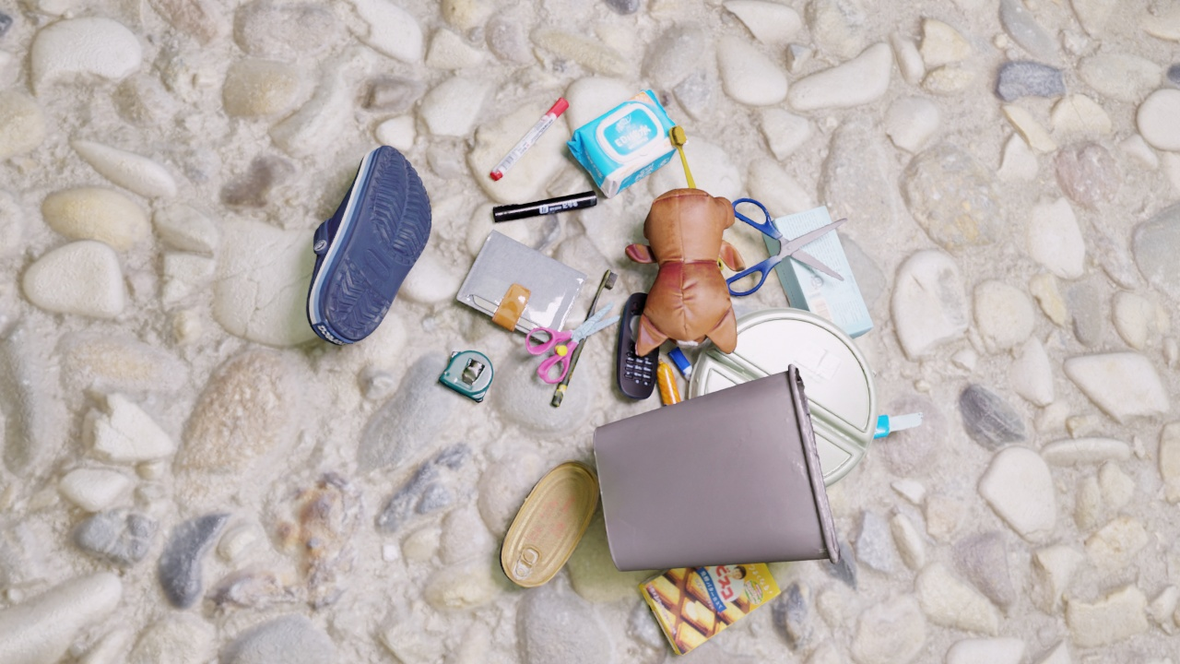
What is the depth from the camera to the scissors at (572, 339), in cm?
99.9
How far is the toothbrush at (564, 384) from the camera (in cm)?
102.1
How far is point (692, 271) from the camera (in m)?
0.944
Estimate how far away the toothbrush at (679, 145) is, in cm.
105.9
